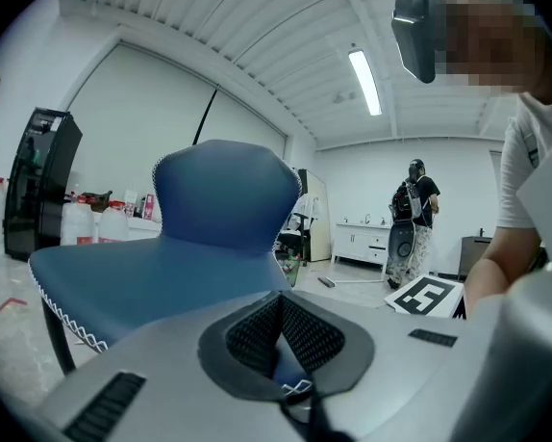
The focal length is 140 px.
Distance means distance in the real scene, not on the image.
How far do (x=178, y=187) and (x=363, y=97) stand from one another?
3124 millimetres

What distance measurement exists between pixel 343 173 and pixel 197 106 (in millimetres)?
3249

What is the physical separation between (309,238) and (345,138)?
8.735 ft

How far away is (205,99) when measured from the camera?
1728 mm

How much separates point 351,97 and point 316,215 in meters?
2.23

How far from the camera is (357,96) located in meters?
1.86

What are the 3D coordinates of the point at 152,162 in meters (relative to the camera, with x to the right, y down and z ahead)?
(-1.526, -0.722, 1.412)

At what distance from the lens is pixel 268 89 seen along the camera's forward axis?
6.956ft

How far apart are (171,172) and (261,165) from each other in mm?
272

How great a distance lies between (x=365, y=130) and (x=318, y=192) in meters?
1.84

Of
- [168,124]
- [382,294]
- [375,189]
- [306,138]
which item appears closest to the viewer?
[382,294]

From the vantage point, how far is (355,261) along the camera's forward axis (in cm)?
265.6

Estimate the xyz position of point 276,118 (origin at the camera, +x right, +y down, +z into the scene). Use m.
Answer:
(-0.001, -2.060, 2.574)

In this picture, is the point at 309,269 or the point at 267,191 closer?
the point at 267,191

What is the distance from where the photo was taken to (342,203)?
317.8 centimetres

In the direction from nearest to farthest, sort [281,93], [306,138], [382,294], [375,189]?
[382,294] → [281,93] → [375,189] → [306,138]

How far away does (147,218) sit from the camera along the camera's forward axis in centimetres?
130.8

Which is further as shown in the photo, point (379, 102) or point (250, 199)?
point (379, 102)

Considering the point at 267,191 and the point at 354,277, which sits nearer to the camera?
the point at 267,191

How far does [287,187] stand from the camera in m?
0.43

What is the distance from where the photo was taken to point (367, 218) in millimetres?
2692

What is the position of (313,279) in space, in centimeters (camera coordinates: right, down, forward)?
(44.3, 69.2, 159.9)

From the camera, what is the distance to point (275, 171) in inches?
17.40
